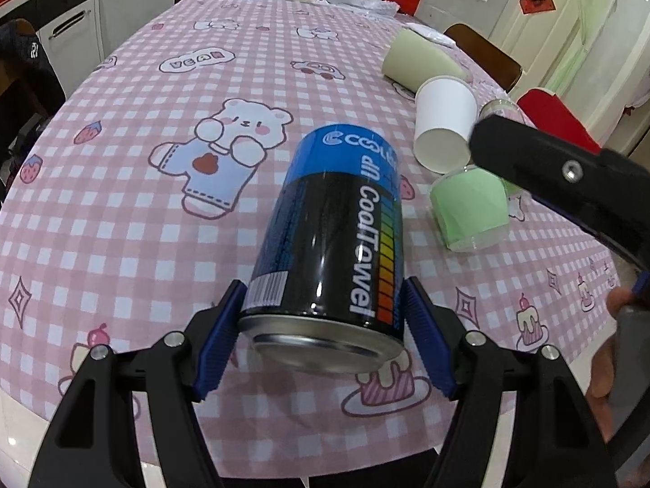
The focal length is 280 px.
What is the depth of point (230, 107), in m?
0.230
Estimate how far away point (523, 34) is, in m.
1.455
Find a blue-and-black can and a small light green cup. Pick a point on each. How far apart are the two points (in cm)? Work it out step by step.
Blue-and-black can: pixel (321, 305), depth ≈ 8.1 cm
Small light green cup: pixel (469, 204), depth ≈ 16.4 cm
Offset across the image ≈ 10.2 cm
Depth offset = 16.4 - 8.1 = 8.3 cm
Distance = sqrt(offset across the image^2 + depth offset^2) = sqrt(10.2^2 + 8.3^2) = 13.2 cm
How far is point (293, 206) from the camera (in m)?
0.112
